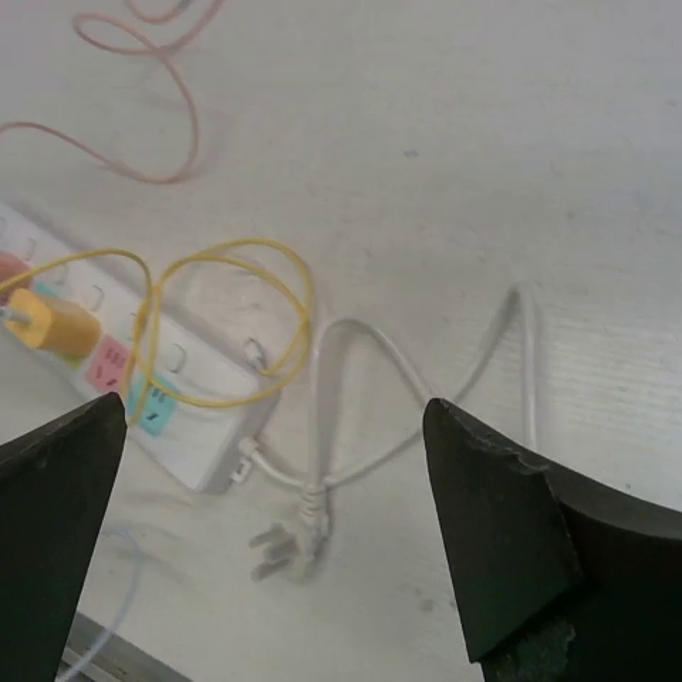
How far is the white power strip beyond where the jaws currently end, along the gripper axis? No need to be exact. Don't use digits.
Eighty-eight millimetres
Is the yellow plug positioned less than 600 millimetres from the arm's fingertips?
Yes
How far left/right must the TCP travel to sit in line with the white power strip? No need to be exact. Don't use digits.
Left fifty-nine millimetres
